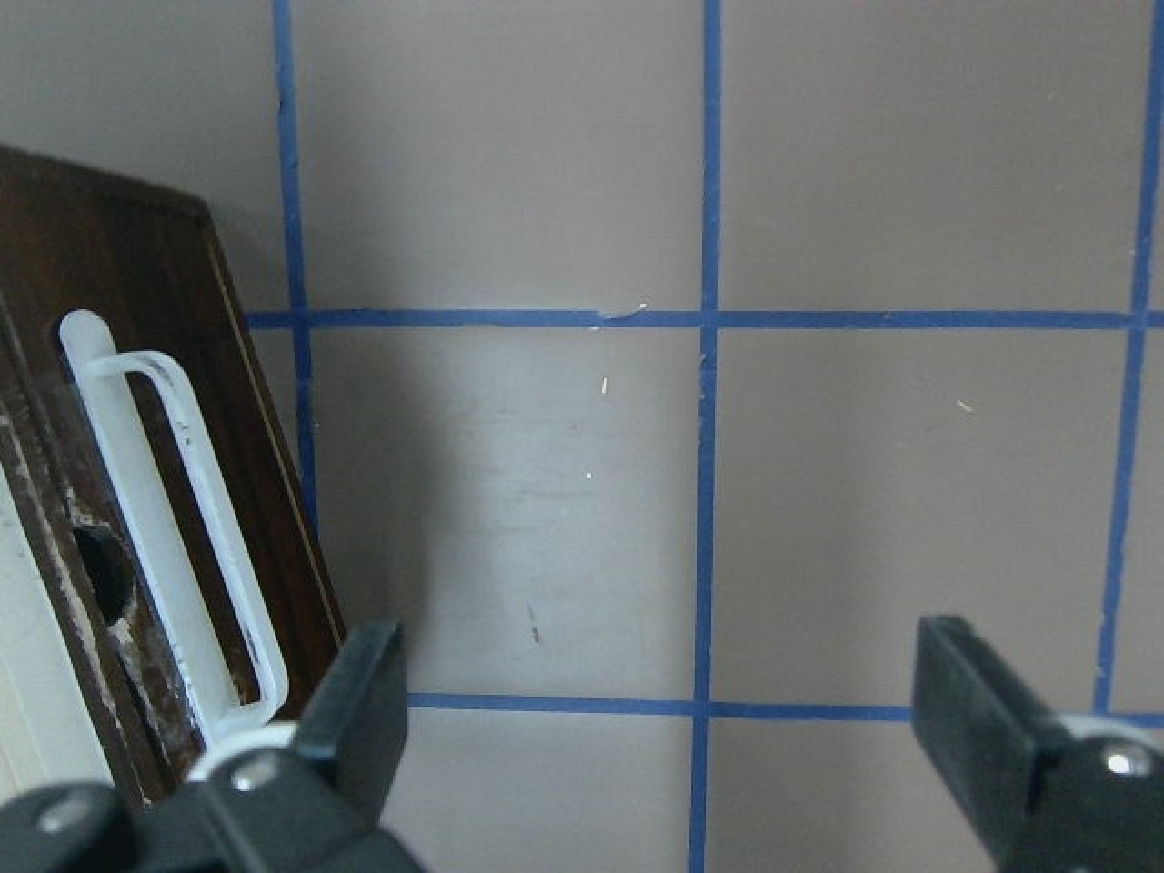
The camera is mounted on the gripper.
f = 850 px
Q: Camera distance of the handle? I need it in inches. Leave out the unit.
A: 13.1
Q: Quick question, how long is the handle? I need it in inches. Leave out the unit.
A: 6.3
